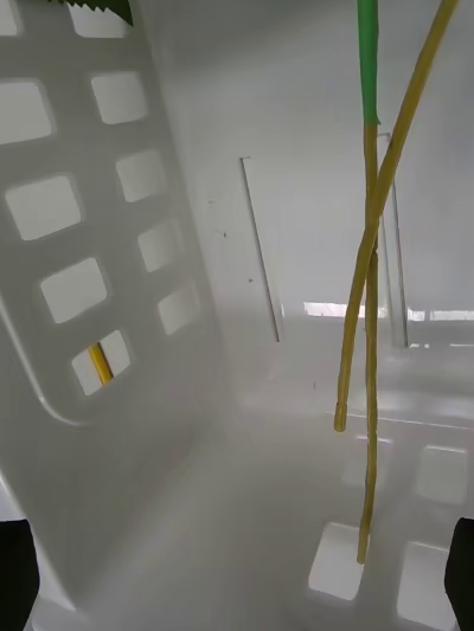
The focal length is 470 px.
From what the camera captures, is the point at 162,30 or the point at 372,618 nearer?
the point at 372,618

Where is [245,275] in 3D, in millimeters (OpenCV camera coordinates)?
(4, -16, 185)

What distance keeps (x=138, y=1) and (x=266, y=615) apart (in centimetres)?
19.7

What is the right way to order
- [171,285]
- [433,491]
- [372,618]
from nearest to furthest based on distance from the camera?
[372,618] → [433,491] → [171,285]

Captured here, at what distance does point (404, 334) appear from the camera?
0.164 meters

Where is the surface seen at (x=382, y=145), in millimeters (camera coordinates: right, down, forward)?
(44, -52, 140)

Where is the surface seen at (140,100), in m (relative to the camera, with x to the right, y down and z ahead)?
(-0.033, -0.074, 0.157)

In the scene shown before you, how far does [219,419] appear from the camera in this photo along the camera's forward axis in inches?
7.95

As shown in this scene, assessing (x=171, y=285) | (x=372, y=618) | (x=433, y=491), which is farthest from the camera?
(x=171, y=285)

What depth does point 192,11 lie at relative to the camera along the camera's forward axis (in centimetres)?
14.8

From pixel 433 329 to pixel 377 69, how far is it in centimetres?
8.5

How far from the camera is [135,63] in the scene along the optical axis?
0.507 ft

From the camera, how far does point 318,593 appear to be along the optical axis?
13.4cm

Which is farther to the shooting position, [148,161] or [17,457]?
[148,161]

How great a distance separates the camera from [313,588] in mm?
135

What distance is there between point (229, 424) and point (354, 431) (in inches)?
2.11

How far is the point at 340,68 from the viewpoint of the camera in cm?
13.5

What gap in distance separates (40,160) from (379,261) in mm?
110

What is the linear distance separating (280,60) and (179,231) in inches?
2.71

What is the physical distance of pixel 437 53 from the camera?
12.3 cm

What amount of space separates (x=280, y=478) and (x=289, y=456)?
11 millimetres

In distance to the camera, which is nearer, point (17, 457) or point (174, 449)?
point (17, 457)

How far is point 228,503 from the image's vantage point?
6.61 inches
